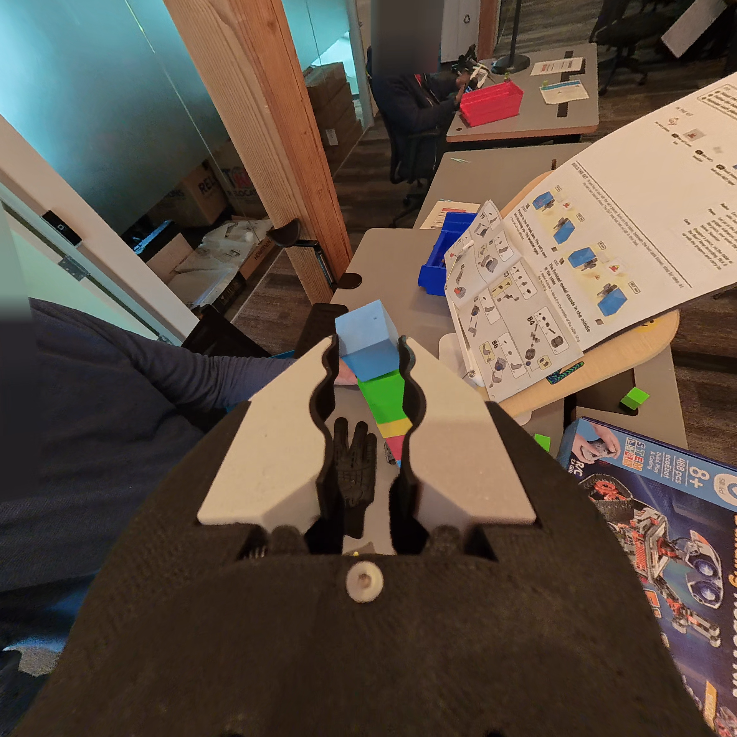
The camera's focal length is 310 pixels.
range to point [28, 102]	1.33 metres
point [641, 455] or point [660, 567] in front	point [660, 567]
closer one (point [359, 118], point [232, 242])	point [232, 242]
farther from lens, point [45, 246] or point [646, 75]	point [646, 75]
